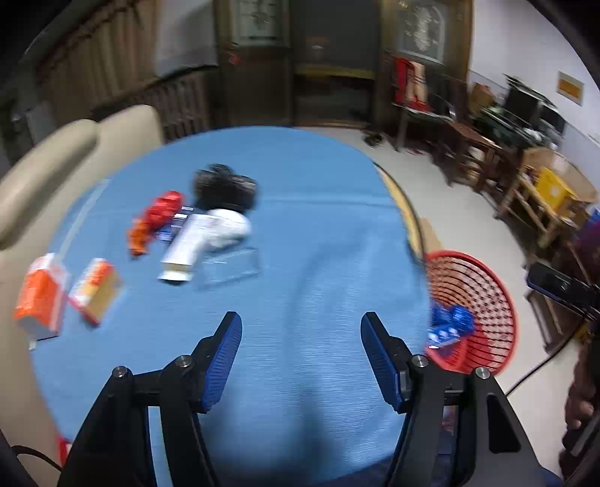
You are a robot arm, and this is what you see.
Query: ok so the black crumpled bag near x=225, y=187 and pixel x=431, y=167, which one is further away from the camera in this shot
Result: Pixel x=431, y=167.
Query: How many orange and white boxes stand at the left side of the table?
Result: Two boxes
Query: How much extra depth does the blue wrapper near x=448, y=324 have over the orange-red wrapper near x=154, y=221? Give it in inches.
Result: 2.0 in.
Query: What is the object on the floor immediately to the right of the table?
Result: A red plastic basket
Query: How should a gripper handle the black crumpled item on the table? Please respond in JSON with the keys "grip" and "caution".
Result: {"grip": "Close the jaws gently around the middle of the crumpled item and lift it straight up.", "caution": "It appears soft and may deform, so avoid squeezing hard or dragging it into neighbouring items."}
